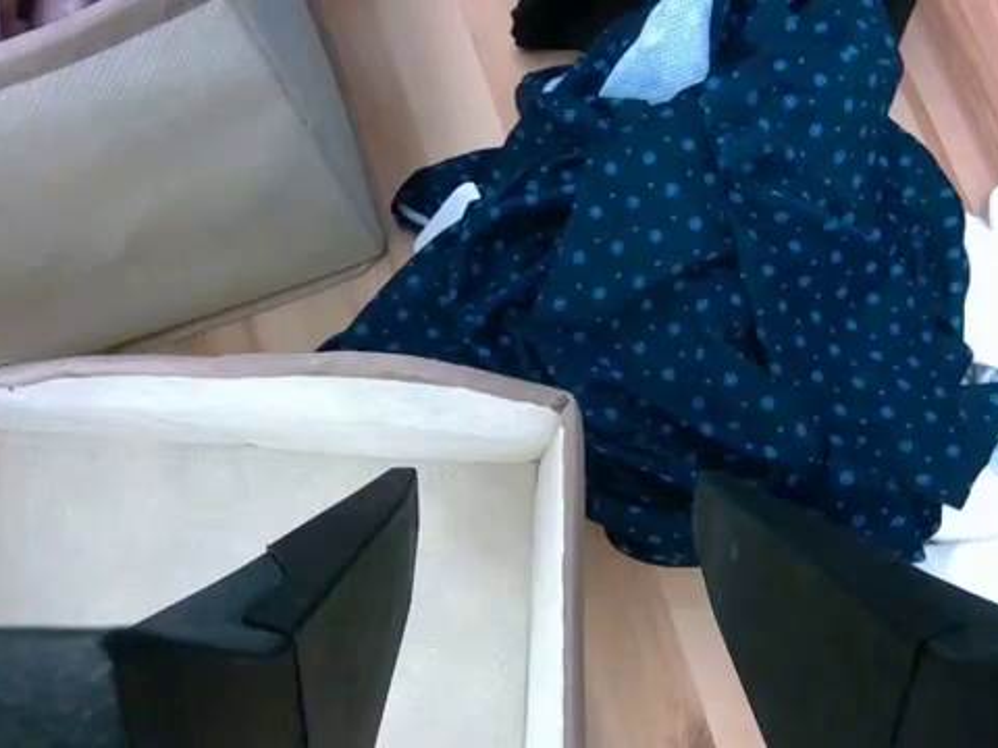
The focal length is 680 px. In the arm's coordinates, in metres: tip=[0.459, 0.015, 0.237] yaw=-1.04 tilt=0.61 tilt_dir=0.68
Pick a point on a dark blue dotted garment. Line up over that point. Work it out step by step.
Dark blue dotted garment: at (695, 269)
Where the gripper would land: (561, 507)
Offset right in the image ≈ 0.052 m
Offset up in the image ≈ 0.098 m
Image right, in the arm's axes = (cos(yaw), sin(yaw)) = (cos(-1.04), sin(-1.04)) = (0.506, -0.862)
Image up, in the arm's axes = (-sin(yaw), cos(yaw)) = (0.862, 0.506)
Move = offset right * image right + offset up * image up = 0.052 * (0.506, -0.862) + 0.098 * (0.862, 0.506) = (0.111, 0.005) m
Target = tip + move = (0.459, 0.015) + (0.111, 0.005) = (0.570, 0.020) m
Length of the move = sqrt(0.111^2 + 0.005^2) = 0.111 m
Lined up to begin with (within 0.02 m)? 0.111 >= 0.02, so no
